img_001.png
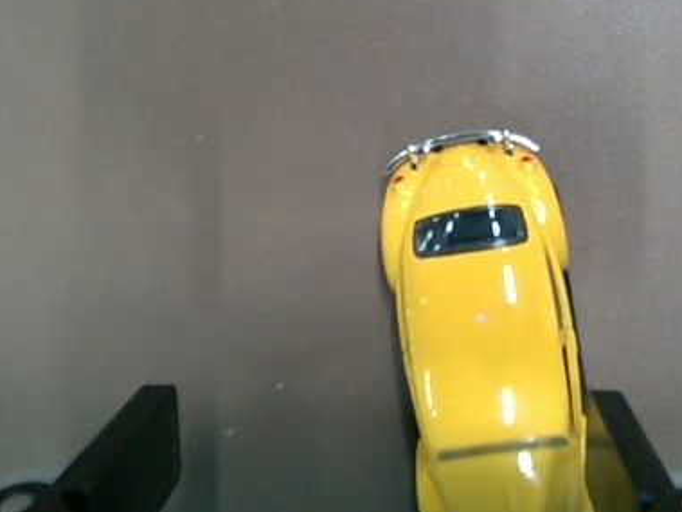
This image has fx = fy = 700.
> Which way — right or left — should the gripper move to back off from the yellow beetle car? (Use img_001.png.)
Left.
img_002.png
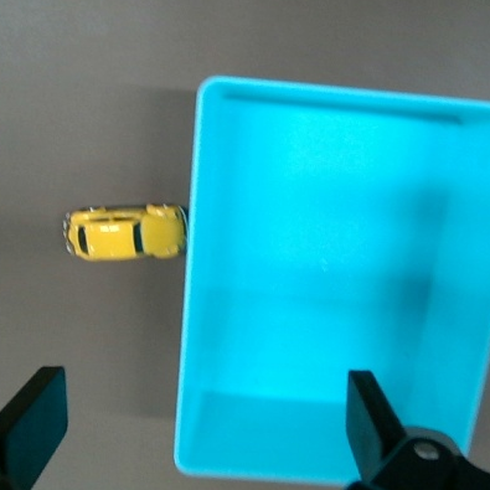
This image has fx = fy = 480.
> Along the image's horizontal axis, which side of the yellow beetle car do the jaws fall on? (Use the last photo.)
Right.
